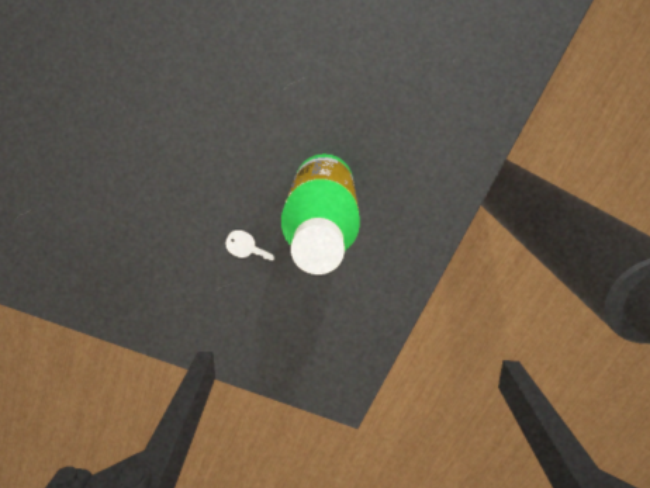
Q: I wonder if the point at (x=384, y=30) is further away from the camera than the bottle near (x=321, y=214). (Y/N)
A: Y.
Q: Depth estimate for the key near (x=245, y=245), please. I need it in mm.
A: About 413mm.
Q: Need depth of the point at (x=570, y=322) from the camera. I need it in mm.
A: About 1241mm.
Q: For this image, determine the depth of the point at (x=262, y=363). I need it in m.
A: About 0.468m.
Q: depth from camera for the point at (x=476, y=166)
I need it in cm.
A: About 38.4cm.
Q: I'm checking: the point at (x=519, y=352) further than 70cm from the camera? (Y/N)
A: Y.
